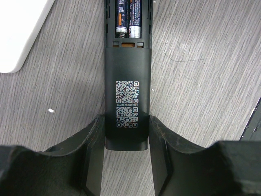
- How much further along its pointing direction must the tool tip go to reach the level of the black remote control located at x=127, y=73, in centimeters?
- 1.9 centimeters ahead.
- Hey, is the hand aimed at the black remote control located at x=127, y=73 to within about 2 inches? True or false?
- True
